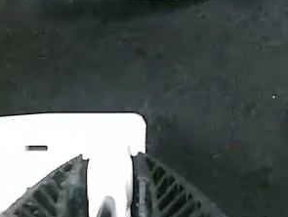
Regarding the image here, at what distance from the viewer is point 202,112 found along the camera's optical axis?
0.512ft

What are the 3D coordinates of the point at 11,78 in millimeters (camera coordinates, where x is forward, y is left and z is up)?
(166, 49, 11)

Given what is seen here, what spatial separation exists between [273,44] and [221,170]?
4.8 cm

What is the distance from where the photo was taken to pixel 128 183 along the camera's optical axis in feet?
0.435

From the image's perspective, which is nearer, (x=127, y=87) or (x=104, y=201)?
(x=104, y=201)

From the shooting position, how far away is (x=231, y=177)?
0.155 meters

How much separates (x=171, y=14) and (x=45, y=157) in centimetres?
6.6

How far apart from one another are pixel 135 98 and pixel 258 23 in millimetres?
50

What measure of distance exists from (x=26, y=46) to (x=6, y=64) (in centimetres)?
1.0

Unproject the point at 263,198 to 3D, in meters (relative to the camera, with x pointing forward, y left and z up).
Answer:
(0.154, -0.042, -0.032)

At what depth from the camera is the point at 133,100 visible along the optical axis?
160 millimetres

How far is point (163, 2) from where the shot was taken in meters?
0.158

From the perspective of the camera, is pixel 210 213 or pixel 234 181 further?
pixel 234 181

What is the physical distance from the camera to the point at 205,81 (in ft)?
0.512

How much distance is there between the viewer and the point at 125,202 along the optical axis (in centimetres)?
12.9

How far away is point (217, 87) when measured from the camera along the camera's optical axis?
155 mm

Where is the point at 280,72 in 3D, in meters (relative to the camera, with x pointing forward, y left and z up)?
(0.152, -0.048, 0.012)

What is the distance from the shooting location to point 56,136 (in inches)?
5.67

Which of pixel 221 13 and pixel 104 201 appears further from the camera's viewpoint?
pixel 221 13

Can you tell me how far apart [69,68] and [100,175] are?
0.051 m
